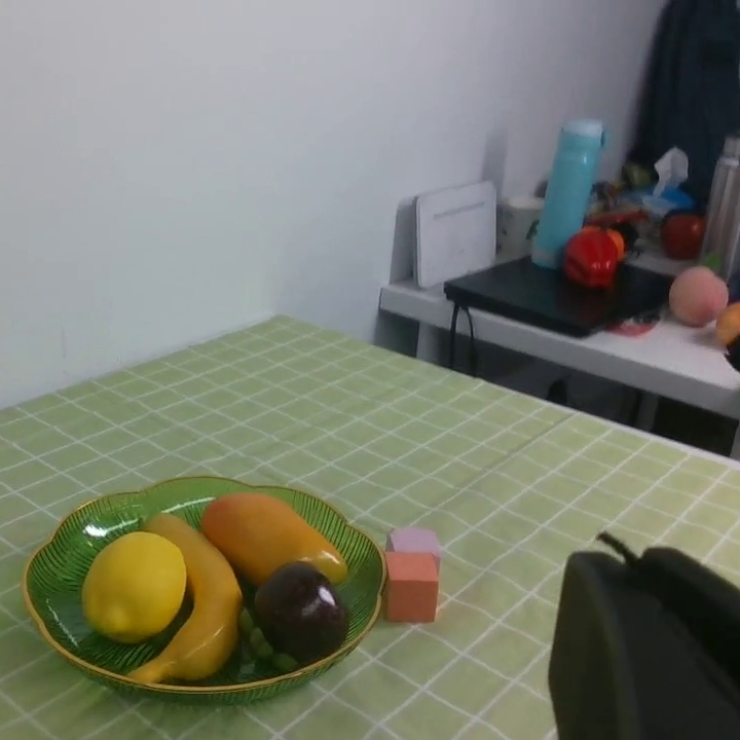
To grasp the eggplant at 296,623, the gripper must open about 6.6 centimeters.
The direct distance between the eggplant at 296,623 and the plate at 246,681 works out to 5.1 centimeters.
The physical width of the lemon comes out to 6.4 centimeters.
